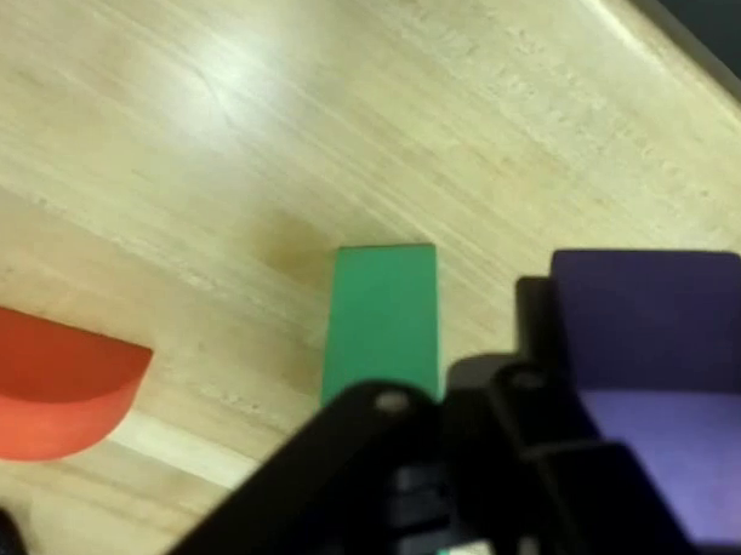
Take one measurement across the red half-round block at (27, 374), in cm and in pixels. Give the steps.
Physical size ≈ 5.3 cm
Edge pixels: (3, 460), (43, 318)
Size in pixels = √((43 − 3)² + (460 − 318)²) = 148 px
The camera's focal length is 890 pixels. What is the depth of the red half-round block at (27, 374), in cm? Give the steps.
Depth = focal length × physical size / size in pixels = 890 × 5.3 / 148 = 31.9 cm
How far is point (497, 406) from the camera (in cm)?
11.8
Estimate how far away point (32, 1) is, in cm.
26.0
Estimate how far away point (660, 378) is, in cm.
14.7
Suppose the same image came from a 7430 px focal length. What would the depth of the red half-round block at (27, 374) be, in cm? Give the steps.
Depth = focal length × physical size / size in pixels = 7430 × 5.3 / 148 = 266.1 cm
